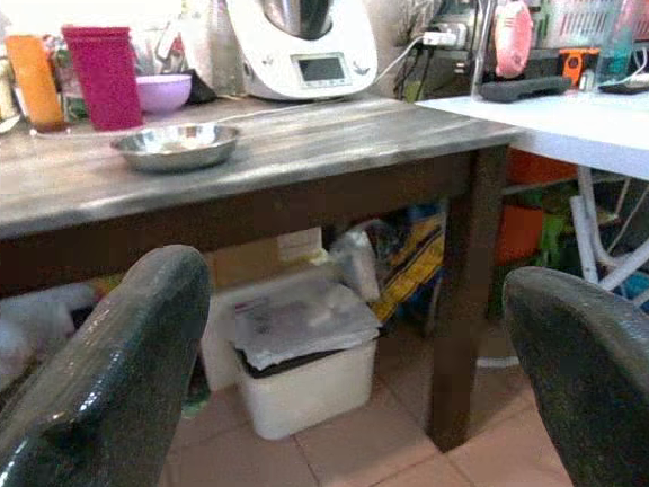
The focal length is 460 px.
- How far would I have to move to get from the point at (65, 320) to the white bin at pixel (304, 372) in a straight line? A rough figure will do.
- approx. 23 inches
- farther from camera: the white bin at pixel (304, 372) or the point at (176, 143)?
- the white bin at pixel (304, 372)
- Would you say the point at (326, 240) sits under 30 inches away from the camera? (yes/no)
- no
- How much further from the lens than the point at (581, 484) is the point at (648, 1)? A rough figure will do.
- approx. 42 inches
